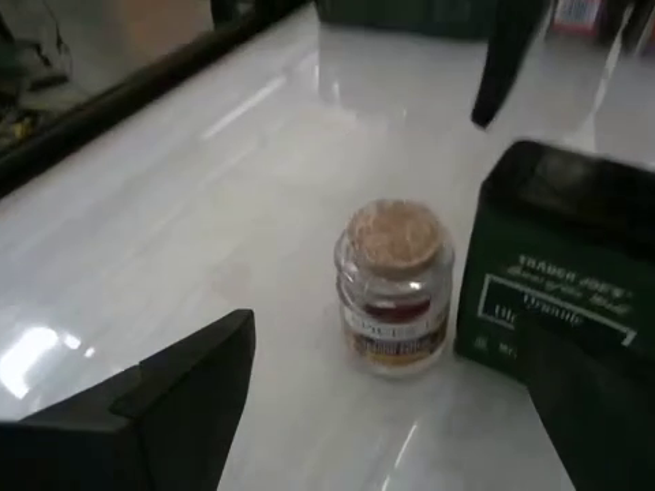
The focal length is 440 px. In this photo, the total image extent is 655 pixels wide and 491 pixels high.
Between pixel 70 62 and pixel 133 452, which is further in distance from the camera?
pixel 70 62

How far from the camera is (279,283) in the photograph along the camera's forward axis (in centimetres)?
21.3

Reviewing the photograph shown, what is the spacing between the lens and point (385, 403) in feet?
0.536

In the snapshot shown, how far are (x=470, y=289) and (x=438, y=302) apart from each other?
0.48 inches

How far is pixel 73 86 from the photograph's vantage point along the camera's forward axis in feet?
7.900

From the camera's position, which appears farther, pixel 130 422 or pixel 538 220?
pixel 538 220

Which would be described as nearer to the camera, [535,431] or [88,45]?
[535,431]

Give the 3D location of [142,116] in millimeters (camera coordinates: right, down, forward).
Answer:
(-142, -99, 346)

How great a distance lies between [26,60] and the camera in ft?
8.620

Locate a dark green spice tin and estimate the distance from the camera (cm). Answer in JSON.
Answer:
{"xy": [595, 259], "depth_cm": 10.1}

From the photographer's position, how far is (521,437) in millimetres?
148

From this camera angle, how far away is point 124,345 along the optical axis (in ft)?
0.642

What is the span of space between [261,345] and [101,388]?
0.400ft

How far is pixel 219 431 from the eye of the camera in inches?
3.36

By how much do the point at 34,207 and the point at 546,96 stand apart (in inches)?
13.77

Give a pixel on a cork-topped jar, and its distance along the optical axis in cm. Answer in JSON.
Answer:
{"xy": [393, 285], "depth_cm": 13.2}

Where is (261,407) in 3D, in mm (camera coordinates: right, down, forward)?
(-25, 62, 168)

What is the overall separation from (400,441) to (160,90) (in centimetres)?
33.0

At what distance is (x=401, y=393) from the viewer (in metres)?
0.165
